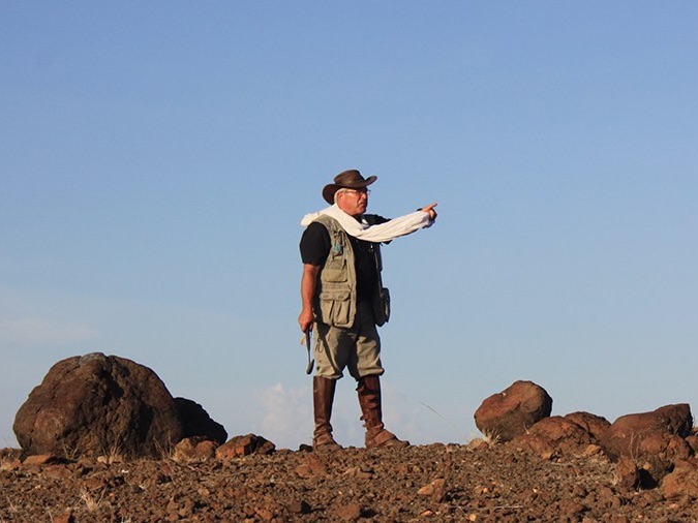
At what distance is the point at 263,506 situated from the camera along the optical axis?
8527mm

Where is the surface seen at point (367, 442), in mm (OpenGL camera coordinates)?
(188, -1836, -11445)

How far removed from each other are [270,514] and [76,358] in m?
5.15

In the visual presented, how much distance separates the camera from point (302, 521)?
829 cm

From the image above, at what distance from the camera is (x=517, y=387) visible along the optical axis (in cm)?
1173

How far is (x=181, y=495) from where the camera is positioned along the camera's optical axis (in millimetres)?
9241

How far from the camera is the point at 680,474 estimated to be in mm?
9034

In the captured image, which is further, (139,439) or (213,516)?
(139,439)

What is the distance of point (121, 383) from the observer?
40.6 feet

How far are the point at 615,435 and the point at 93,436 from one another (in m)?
5.44

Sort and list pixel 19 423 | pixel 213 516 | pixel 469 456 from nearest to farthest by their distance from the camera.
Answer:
pixel 213 516 < pixel 469 456 < pixel 19 423

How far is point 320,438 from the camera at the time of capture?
1124 centimetres

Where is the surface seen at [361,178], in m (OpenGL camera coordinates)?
(0.13, 0.84, -11.43)

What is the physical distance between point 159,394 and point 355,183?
3355 mm

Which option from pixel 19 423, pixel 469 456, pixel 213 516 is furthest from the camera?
pixel 19 423

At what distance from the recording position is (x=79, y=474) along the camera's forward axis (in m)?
10.6

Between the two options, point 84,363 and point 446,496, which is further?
point 84,363

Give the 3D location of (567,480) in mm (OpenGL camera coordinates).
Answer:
(1831, -1835, -9483)

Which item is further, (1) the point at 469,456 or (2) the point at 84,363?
(2) the point at 84,363

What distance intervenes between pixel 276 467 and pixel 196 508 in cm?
162

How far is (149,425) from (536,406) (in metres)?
4.14

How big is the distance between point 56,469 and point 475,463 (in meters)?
4.01

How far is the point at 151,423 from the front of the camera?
12269mm
